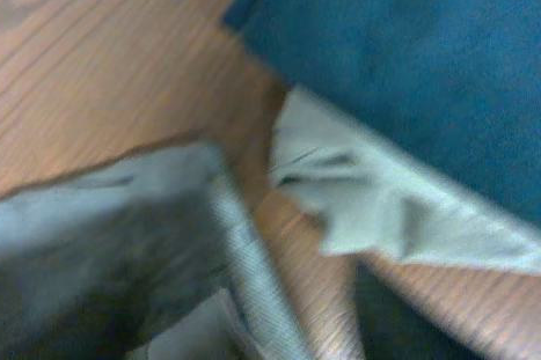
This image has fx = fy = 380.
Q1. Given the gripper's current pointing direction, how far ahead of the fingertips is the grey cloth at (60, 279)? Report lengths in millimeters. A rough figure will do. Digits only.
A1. 106

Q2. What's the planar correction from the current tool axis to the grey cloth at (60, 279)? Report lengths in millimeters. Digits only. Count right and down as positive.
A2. -113, 99

